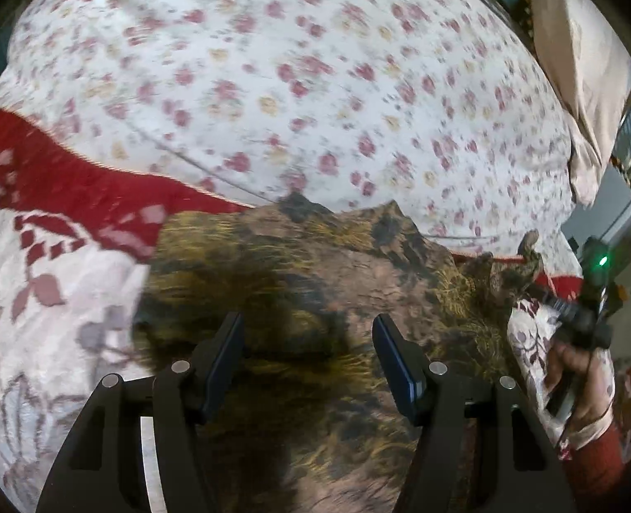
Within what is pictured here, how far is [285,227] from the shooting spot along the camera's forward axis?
0.293 metres

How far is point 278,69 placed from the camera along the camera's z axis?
257 millimetres

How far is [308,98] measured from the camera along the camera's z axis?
278mm

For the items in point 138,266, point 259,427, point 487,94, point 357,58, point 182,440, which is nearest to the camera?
point 182,440

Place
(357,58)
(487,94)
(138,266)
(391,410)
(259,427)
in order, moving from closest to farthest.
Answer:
(259,427)
(391,410)
(138,266)
(357,58)
(487,94)

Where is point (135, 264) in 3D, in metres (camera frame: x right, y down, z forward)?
(-0.154, 0.007, 0.180)

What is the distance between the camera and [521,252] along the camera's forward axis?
484 mm

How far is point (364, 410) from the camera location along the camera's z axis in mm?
154

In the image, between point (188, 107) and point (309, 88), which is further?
point (309, 88)

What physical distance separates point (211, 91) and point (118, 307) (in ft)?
0.854

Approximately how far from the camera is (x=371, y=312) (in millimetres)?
210

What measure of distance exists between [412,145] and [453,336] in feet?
0.884

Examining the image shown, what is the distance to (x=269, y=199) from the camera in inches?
12.72

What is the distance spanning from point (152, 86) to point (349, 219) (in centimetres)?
32.7

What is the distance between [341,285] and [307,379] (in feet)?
0.300

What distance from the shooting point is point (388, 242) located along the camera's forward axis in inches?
13.59

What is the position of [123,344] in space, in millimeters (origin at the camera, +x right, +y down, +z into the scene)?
(-137, 63, 135)

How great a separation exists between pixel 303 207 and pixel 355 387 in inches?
8.73

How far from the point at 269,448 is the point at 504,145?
0.637 meters

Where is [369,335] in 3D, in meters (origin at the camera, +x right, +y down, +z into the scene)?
(0.043, 0.063, 0.193)

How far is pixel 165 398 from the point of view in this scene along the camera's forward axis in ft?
0.184

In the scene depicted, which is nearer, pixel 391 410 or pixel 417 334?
pixel 391 410

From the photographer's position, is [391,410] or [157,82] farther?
[157,82]
